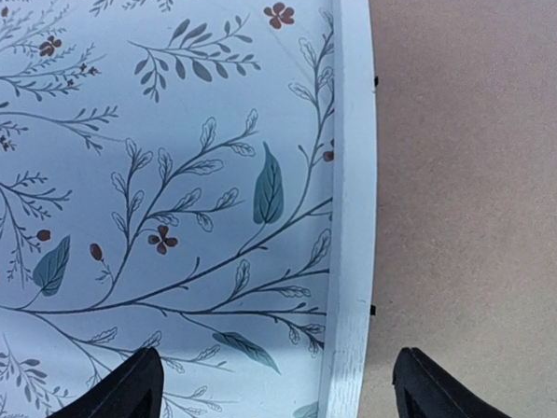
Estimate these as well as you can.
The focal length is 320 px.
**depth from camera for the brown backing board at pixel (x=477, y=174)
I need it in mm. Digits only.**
138

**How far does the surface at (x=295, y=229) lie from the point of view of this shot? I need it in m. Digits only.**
0.138

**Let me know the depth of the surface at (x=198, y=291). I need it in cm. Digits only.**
13.1

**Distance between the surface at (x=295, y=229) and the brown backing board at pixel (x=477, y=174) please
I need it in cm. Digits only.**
9.6

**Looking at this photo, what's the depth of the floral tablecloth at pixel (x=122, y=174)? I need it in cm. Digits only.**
13.0

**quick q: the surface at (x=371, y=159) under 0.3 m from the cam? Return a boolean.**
True

